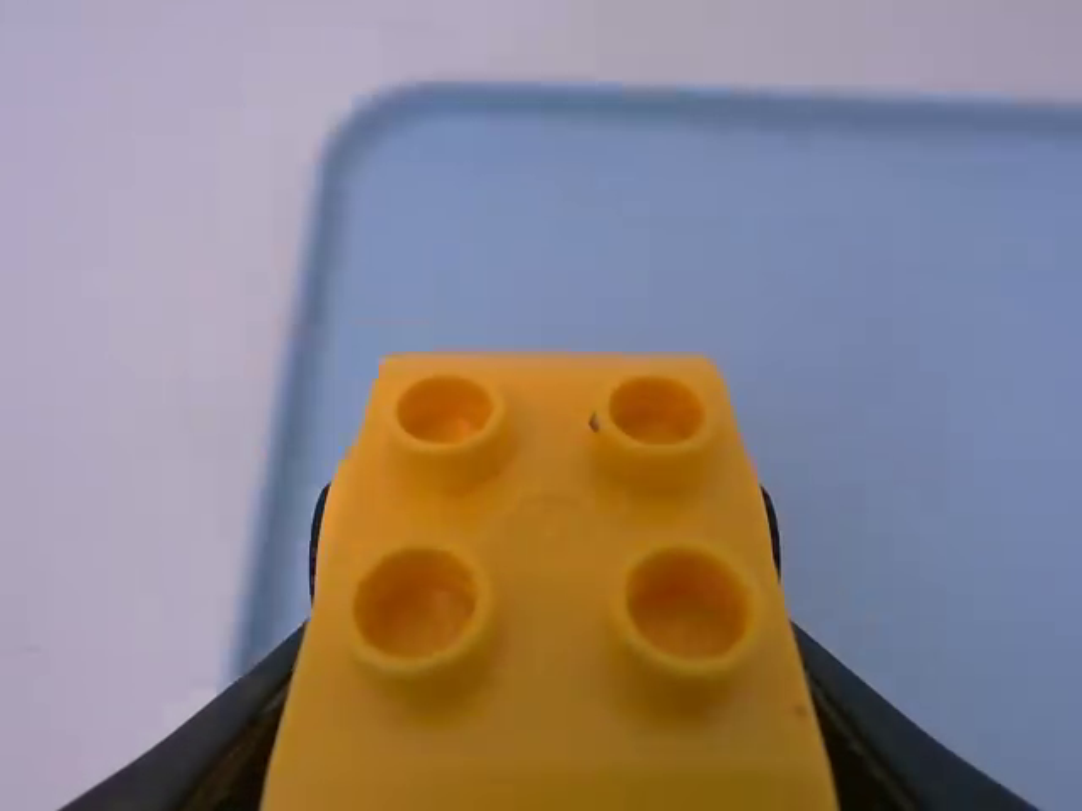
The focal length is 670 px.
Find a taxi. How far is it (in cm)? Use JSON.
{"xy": [551, 492], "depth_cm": 6.9}
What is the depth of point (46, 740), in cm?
16.2
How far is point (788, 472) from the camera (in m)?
0.183
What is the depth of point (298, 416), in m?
0.188
